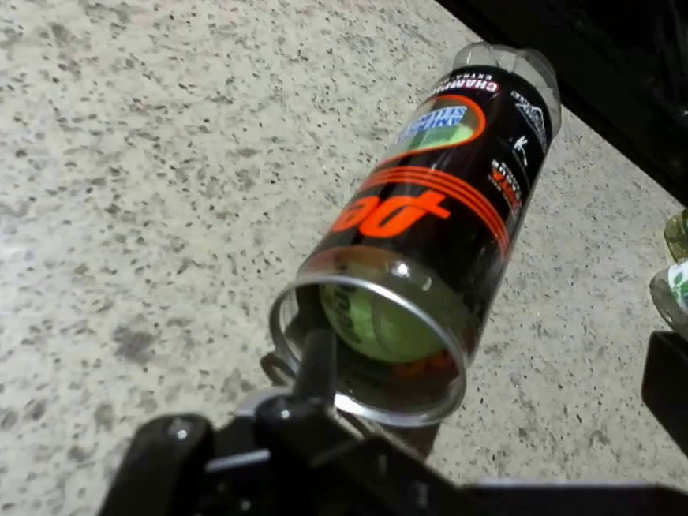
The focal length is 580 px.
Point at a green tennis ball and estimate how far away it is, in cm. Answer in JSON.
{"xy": [384, 332], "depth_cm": 21.4}
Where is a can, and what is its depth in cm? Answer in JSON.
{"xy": [398, 277], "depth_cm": 19.0}
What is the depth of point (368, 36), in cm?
37.3
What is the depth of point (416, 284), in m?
0.19
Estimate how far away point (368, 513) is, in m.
0.09
